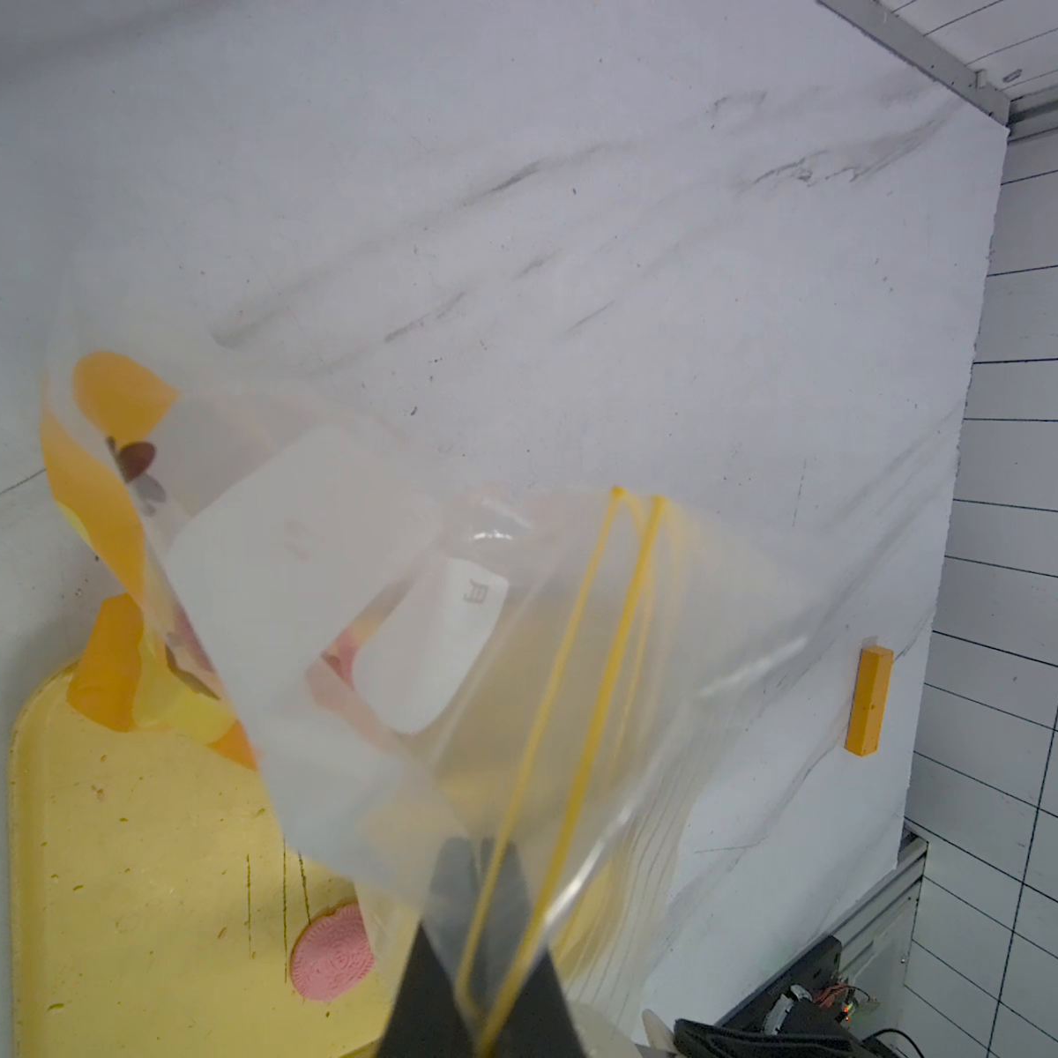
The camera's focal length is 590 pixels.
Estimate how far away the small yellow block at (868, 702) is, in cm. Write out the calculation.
Real span: about 9.6 cm
Opposite edges: (860, 756), (878, 646)
Span in the image = sqrt((878 - 860)^2 + (756 - 646)^2) = 111 px
Distance = focal length * real span / span in the image = 590 * 9.6 / 111 = 51.0 cm
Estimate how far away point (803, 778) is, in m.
0.517
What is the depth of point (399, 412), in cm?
26.0
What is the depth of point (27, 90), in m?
0.179
